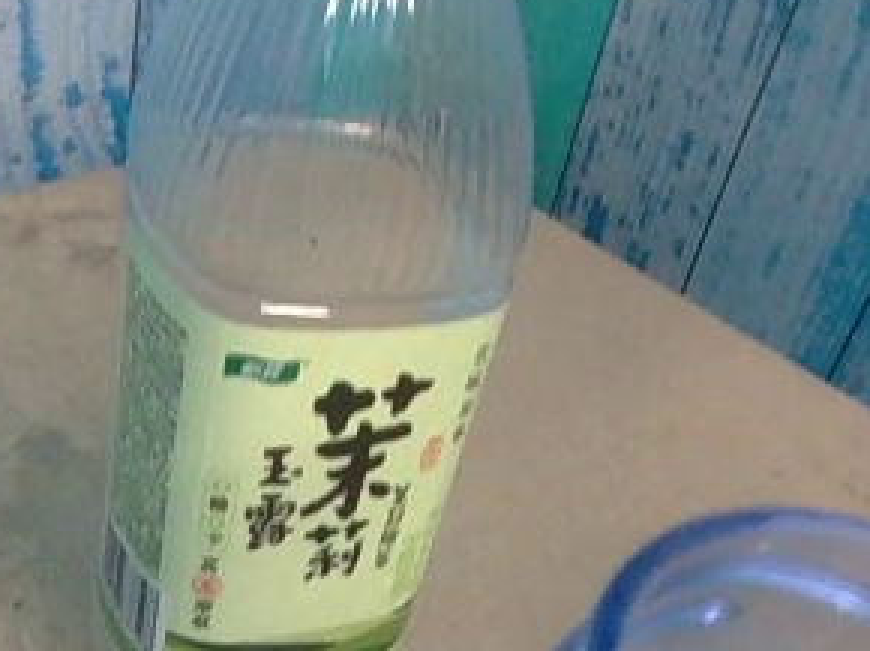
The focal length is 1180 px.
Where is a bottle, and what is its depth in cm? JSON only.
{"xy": [331, 142], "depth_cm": 16.6}
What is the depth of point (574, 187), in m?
0.580
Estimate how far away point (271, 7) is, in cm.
16.2
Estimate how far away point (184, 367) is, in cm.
18.2
